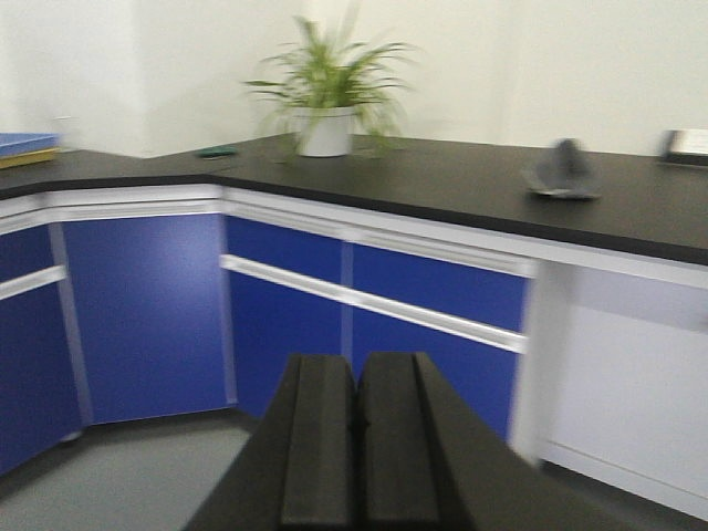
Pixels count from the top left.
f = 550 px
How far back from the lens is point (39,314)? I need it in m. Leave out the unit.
1.34

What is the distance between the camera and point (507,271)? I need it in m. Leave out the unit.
0.98

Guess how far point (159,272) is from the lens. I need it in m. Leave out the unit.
1.41

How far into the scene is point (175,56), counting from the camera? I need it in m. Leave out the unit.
1.52

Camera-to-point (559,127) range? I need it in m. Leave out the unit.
1.55

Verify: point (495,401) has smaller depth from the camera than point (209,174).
yes

